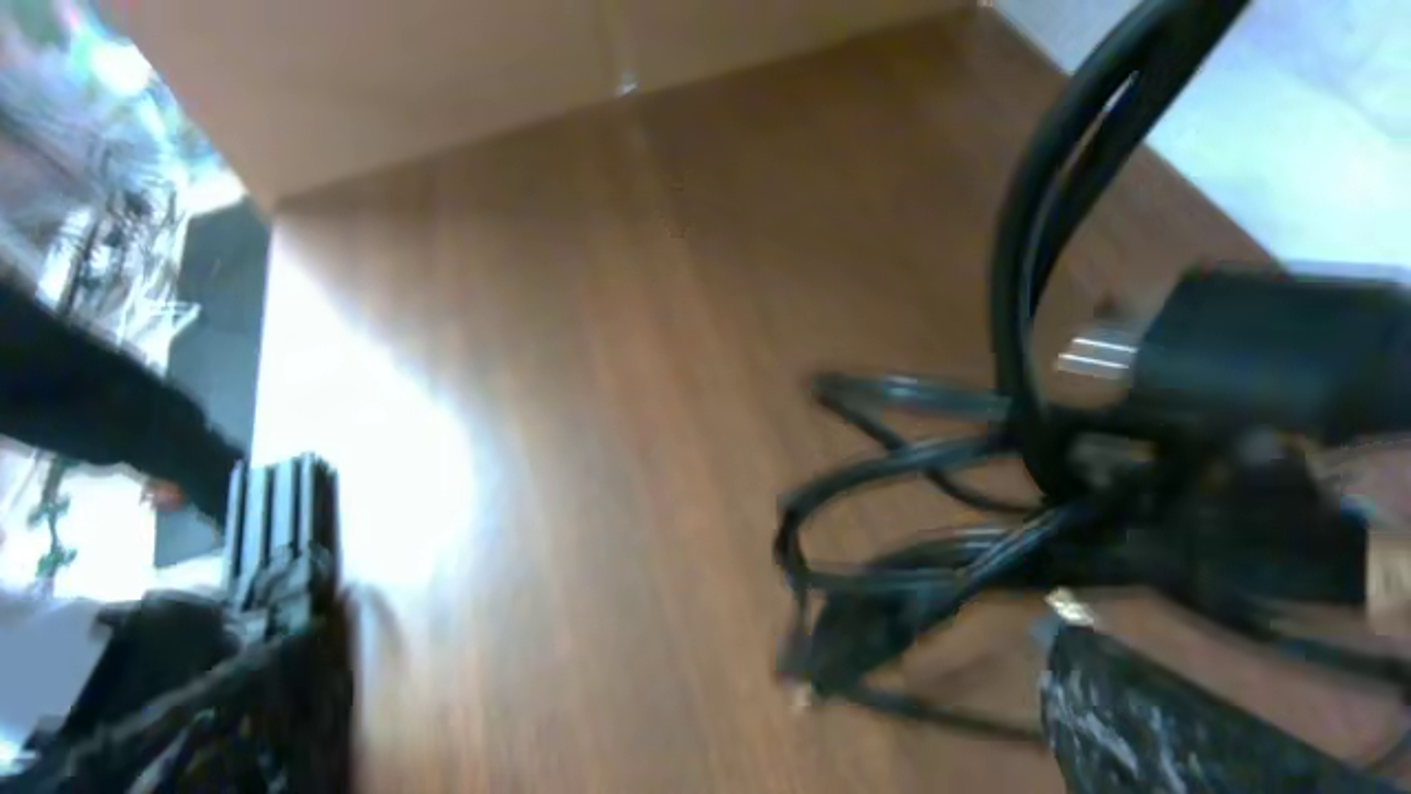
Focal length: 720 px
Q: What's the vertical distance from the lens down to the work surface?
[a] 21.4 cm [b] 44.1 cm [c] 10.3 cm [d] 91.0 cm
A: b
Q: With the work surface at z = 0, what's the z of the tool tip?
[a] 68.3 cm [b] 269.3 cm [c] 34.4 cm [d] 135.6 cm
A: c
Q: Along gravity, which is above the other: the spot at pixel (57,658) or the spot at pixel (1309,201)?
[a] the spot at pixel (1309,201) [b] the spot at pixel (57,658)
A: b
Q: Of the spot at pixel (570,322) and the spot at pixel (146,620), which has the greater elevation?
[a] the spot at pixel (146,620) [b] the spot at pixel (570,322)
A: a
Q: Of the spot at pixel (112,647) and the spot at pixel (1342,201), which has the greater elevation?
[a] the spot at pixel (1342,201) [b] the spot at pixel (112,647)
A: b
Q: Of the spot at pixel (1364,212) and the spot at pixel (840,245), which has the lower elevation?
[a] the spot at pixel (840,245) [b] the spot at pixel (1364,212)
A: a
